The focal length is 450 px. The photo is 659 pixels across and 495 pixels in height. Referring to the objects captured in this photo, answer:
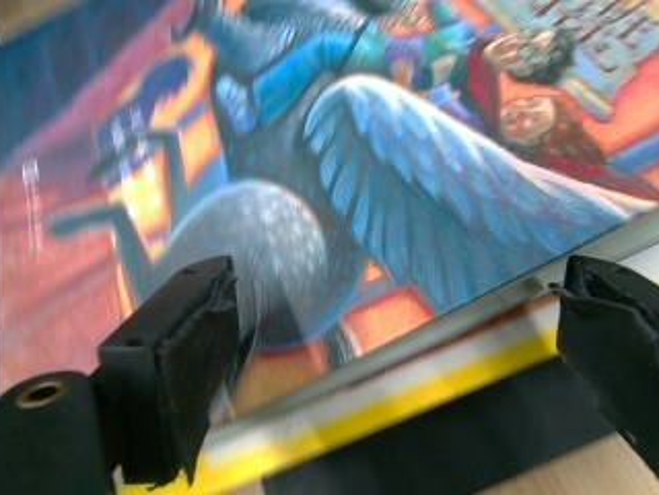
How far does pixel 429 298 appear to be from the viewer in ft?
0.377

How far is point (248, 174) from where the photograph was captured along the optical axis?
0.150 metres

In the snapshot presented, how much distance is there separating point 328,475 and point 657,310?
125mm

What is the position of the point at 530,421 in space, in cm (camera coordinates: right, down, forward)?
(6.9, 5.9, 14.8)

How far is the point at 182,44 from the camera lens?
185 mm

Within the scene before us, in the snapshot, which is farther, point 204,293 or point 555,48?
point 555,48

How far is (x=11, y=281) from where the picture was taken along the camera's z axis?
0.166 m

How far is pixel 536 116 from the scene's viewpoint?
0.402ft

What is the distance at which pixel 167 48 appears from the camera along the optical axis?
18.7 cm

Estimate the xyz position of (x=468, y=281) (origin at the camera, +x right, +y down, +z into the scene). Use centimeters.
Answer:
(3.6, 0.9, 11.3)

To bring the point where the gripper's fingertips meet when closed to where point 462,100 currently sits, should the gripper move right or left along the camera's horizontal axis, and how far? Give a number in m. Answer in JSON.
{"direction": "right", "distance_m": 0.024}

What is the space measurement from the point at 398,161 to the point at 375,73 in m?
0.036

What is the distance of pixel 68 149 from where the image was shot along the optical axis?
0.601 ft

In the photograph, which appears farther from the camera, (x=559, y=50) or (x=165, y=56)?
(x=165, y=56)

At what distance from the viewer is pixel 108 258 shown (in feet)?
0.513

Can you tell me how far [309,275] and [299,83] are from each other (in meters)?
0.071

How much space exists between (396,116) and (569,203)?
58 millimetres

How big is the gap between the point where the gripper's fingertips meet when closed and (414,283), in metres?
0.009

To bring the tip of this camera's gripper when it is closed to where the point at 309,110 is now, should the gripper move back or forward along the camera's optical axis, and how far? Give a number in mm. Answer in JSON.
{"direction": "forward", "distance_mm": 39}

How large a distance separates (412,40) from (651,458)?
132 millimetres

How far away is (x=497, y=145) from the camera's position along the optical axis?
12.3cm

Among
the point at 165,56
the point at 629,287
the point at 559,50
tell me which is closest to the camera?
the point at 629,287

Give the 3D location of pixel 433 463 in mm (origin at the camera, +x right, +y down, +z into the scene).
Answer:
(36, 74, 151)

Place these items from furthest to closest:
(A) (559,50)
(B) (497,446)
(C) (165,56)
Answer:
(C) (165,56) > (B) (497,446) > (A) (559,50)

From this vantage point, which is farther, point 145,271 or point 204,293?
point 145,271

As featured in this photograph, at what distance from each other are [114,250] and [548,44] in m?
0.154

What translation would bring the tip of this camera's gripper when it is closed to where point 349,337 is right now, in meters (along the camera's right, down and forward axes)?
(-0.011, 0.017, 0.007)
